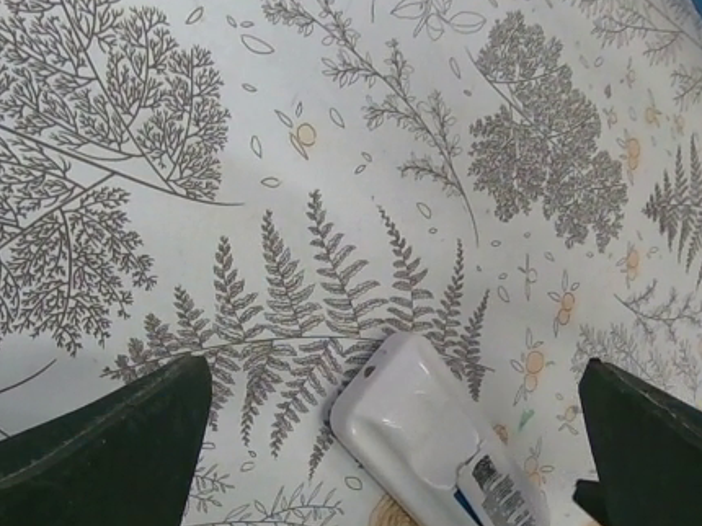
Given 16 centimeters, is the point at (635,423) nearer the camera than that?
Yes
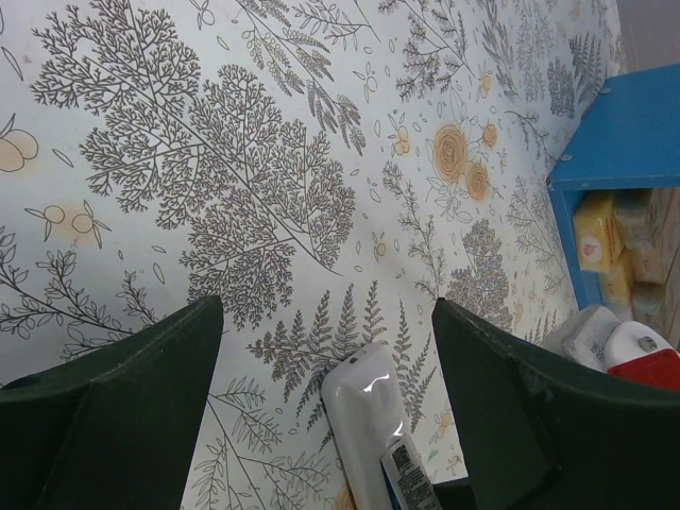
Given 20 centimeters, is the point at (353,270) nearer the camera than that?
No
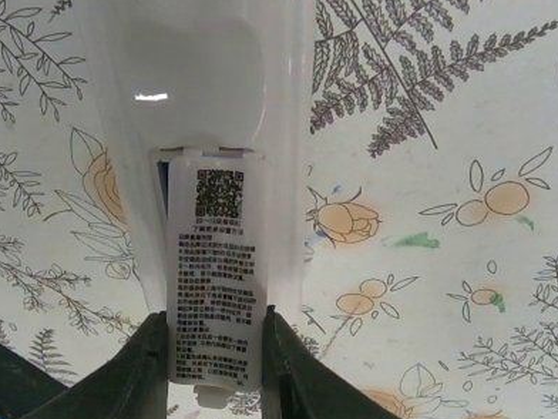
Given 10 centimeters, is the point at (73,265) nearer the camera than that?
No
